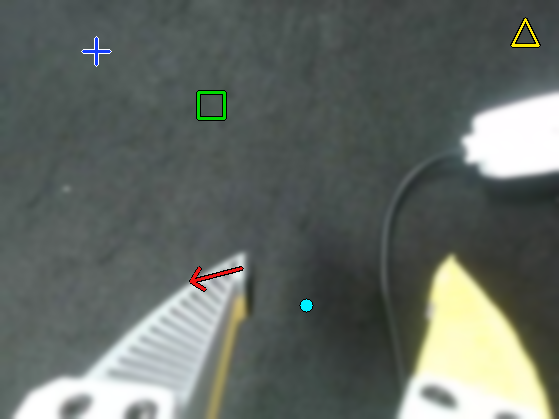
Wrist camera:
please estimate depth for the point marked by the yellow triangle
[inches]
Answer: 7.0 inches
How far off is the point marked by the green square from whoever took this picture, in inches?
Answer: 6.9 inches
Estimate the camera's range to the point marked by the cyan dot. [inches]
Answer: 6.4 inches
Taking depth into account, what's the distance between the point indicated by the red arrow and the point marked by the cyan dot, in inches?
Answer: 1.9 inches
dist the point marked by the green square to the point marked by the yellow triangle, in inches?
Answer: 5.6 inches
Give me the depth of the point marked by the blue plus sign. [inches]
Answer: 7.0 inches
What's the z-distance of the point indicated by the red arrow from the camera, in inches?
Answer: 6.5 inches
